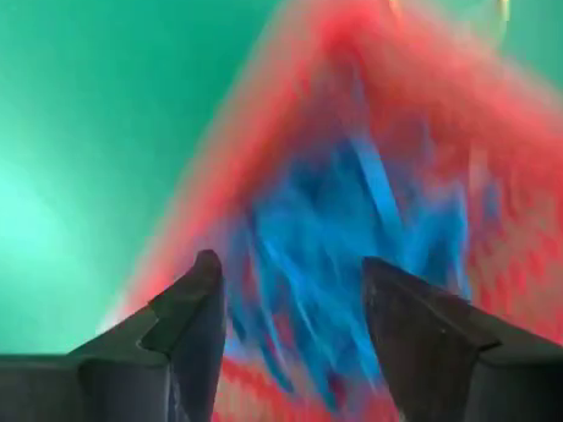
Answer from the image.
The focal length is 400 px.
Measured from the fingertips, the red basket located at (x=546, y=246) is 10.6cm away.
